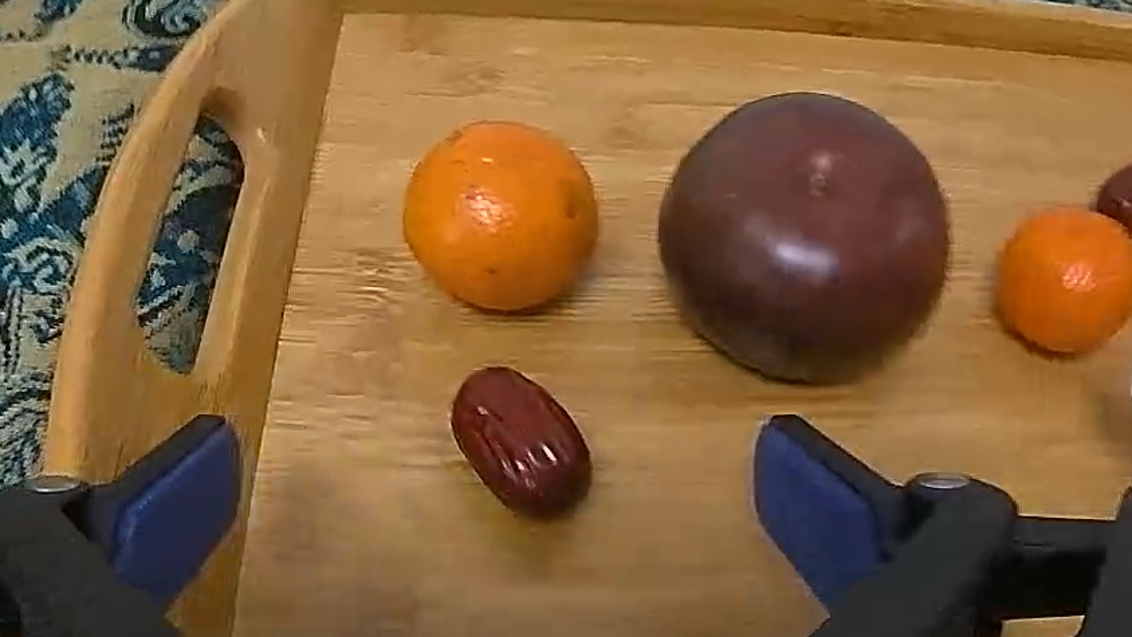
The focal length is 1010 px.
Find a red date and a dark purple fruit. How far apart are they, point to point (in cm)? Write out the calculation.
Red date: pixel (519, 440), depth ≈ 17.7 cm
Dark purple fruit: pixel (802, 221), depth ≈ 19.1 cm
Offset across the image ≈ 6.8 cm
Depth offset = 19.1 − 17.7 = 1.4 cm
Straight-line distance = √(offset across the image² + depth offset²) = √(6.8² + 1.4²) = 6.9 cm
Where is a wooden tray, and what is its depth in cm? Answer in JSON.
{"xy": [370, 573], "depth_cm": 17.4}
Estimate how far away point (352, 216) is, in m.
0.245
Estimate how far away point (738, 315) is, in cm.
19.6
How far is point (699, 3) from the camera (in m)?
0.315
